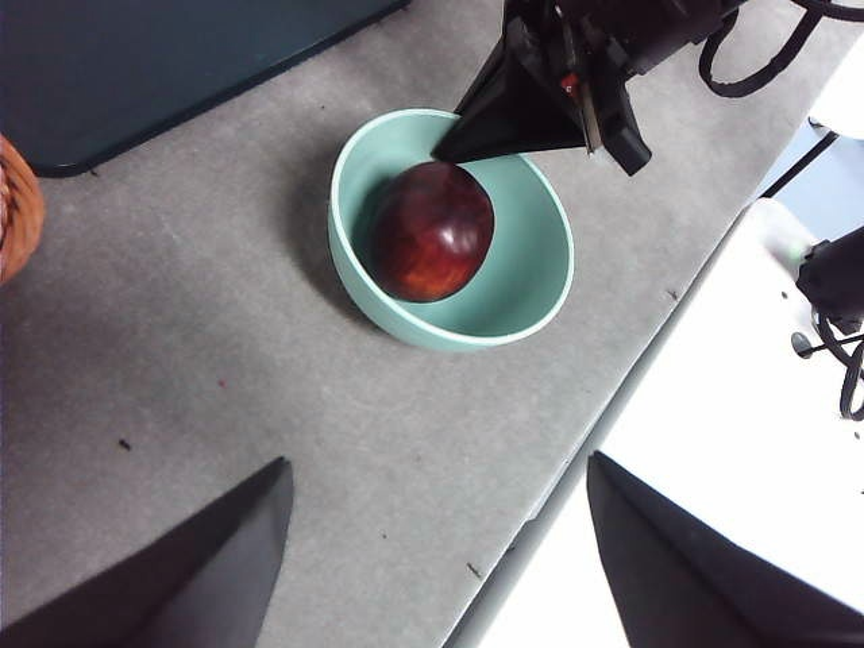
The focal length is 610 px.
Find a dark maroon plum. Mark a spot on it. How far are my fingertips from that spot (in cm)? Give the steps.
Where the fingertips would meet: pixel (447, 472), depth ≈ 12.3 cm
Dark maroon plum: pixel (434, 226), depth ≈ 26.5 cm
Ahead = object depth − fingertip depth = 26.5 − 12.3 = 14.2 cm
Right of the fingertips ≈ -0.5 cm
Down from the fingertips ≈ -7.2 cm
Straight-line distance = √(ahead² + right² + down²) = √(14.2² + (-0.5)² + (-7.2)²) = 15.9 cm
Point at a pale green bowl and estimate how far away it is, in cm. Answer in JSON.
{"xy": [520, 286], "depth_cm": 30.6}
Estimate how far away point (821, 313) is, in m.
0.441
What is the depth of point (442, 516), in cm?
28.6
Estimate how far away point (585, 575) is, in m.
0.304
